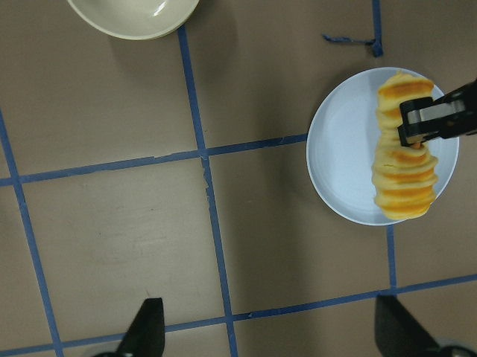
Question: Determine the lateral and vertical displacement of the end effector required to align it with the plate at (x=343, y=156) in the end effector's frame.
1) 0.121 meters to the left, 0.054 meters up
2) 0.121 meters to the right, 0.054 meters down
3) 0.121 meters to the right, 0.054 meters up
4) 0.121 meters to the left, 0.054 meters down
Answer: 3

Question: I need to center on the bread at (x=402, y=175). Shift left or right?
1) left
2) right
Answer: 2

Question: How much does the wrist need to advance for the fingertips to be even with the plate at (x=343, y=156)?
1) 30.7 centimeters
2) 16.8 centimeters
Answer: 1

